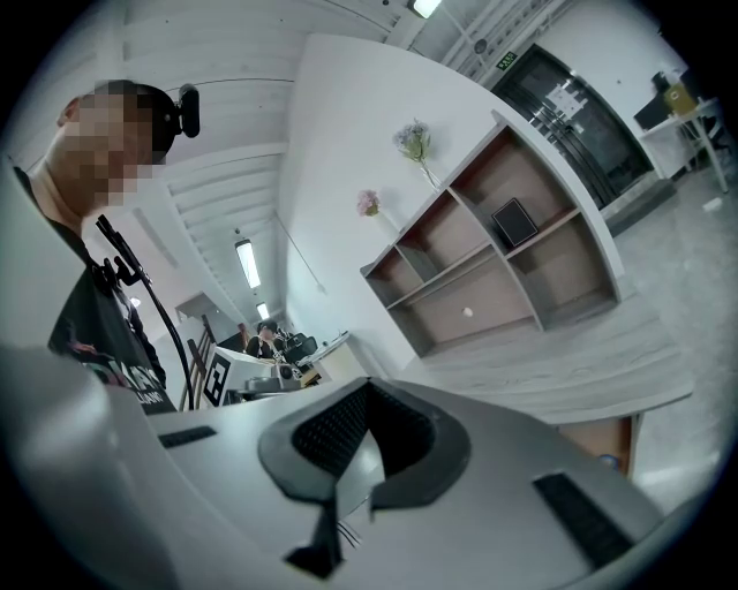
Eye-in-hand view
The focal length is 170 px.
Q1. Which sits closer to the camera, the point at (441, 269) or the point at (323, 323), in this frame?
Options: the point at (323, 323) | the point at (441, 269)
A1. the point at (441, 269)

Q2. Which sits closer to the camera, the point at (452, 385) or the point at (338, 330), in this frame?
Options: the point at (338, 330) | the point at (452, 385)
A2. the point at (452, 385)

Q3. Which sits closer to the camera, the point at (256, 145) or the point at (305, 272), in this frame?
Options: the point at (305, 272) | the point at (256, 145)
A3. the point at (256, 145)

